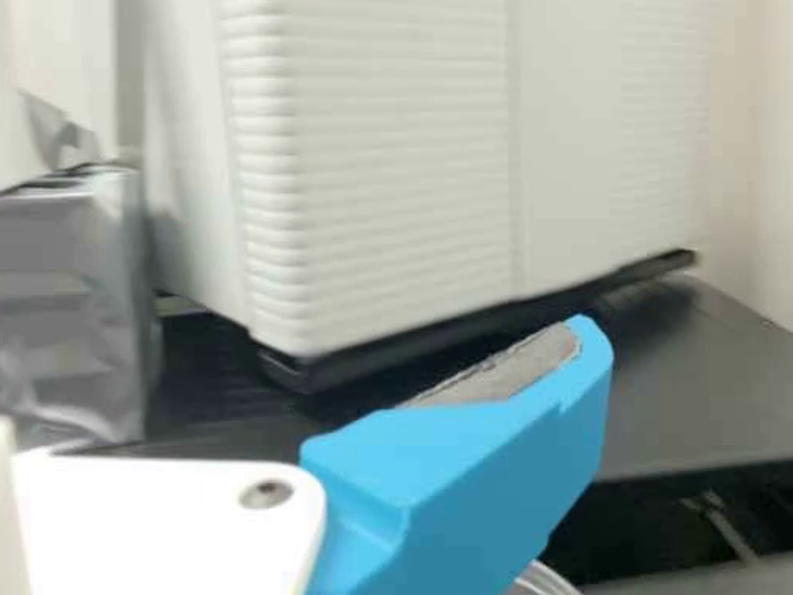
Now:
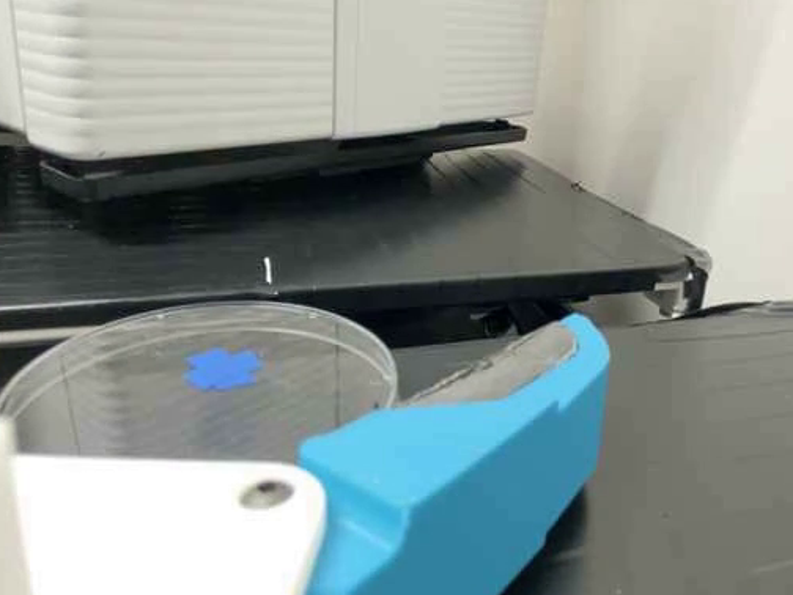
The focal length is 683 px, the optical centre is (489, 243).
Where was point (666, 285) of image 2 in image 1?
out of view
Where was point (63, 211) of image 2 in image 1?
[277, 390]
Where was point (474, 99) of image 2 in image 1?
[645, 238]
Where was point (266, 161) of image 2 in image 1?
[455, 330]
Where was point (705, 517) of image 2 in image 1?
out of view
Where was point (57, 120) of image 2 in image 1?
[281, 323]
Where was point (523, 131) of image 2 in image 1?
[694, 258]
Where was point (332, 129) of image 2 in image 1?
[512, 291]
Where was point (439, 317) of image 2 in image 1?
[649, 503]
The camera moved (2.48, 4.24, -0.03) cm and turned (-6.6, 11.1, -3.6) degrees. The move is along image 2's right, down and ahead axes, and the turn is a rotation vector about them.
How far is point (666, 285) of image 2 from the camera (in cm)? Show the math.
Match in image 1: out of view, so can't triangulate
Depth ≈ 31.9 cm
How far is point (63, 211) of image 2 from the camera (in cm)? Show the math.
Match in image 1: (277, 390)
Lens distortion: small
Corrected for the turn = (277, 390) rotated by (6.6, -11.1, 3.6) degrees = (119, 299)
Parallax in y = 299 − 211 = 88 px
Pixels from centre = 299 − 243 = 56 px
Depth = (focal length × move down − pixels from centre × move ahead) / parallax = (683 × 4.24 − 56 × (-0.03)) / 88 = (2895.92 − (-1.68)) / 88 = 2897.6 / 88 = 32.9 cm
